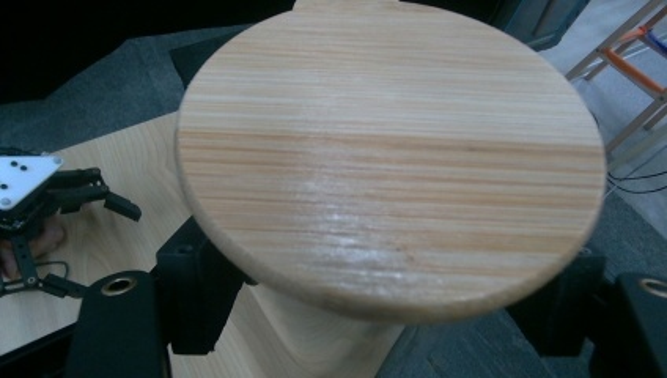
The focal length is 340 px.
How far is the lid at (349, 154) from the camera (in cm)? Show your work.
Physical span ~ 7.7 cm
Edges: (178, 129), (603, 193)
Span in pixels = sqrt((603 - 178)**2 + (193 - 129)**2) = 430 px
Depth = focal length * physical span / span in pixels = 340 * 7.7 / 430 = 6.1 cm
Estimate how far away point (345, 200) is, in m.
0.056
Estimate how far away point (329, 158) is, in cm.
6.1
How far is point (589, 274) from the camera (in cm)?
6.7
